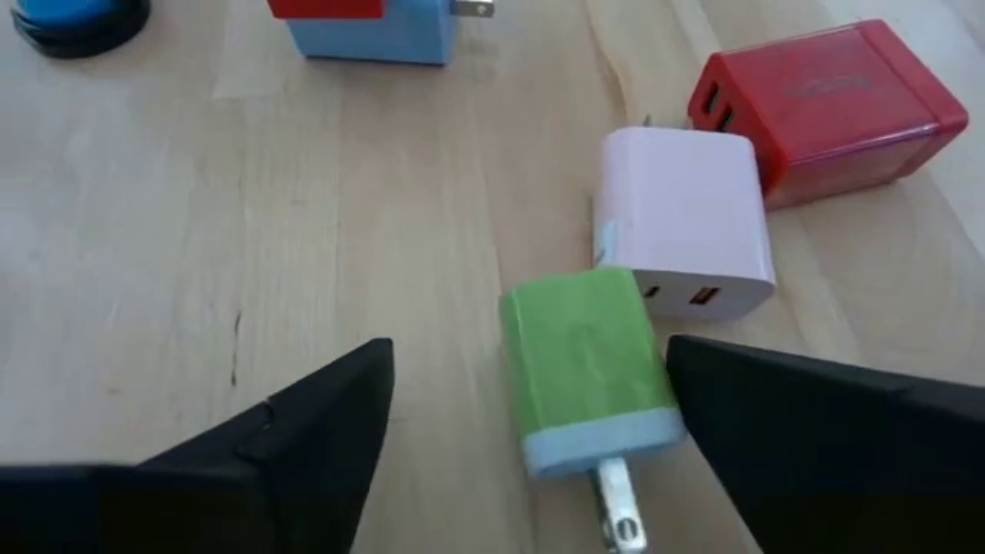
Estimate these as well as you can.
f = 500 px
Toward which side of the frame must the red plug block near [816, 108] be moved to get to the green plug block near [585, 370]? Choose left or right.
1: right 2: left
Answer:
2
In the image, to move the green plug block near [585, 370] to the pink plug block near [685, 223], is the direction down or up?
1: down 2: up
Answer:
2
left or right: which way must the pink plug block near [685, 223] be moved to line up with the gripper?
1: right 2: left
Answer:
2
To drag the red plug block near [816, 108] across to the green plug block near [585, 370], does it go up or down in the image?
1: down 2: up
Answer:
1
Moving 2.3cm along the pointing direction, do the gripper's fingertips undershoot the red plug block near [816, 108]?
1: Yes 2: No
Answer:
1
